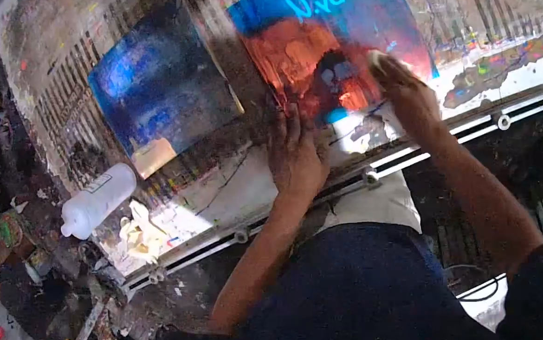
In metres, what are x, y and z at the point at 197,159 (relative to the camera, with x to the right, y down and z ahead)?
(-0.160, -0.026, 0.604)

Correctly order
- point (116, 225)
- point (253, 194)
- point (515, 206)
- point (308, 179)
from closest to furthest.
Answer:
1. point (515, 206)
2. point (308, 179)
3. point (253, 194)
4. point (116, 225)

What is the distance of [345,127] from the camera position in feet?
1.737

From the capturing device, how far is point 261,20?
1.578 ft

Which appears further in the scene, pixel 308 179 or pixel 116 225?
pixel 116 225

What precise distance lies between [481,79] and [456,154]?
21.6 cm

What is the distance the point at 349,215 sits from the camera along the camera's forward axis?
0.486 m

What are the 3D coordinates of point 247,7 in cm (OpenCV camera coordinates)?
(-6.0, -30.3, 47.4)

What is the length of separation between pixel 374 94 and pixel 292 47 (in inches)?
6.82

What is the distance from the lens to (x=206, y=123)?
0.571 m

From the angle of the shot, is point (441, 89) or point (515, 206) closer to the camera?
point (515, 206)

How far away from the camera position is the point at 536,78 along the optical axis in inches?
15.25

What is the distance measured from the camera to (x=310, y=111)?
0.521 meters

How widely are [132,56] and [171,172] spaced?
0.909ft

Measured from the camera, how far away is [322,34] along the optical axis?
1.544ft

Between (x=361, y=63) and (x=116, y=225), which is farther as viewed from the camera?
(x=116, y=225)

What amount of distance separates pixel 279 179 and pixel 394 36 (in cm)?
33.0

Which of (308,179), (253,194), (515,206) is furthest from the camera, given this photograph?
(253,194)

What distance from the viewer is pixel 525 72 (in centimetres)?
40.0

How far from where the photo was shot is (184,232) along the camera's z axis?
2.237ft

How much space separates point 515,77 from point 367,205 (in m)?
0.433

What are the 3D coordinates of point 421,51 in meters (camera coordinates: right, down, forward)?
(0.260, -0.232, 0.444)

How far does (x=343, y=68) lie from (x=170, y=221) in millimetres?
520
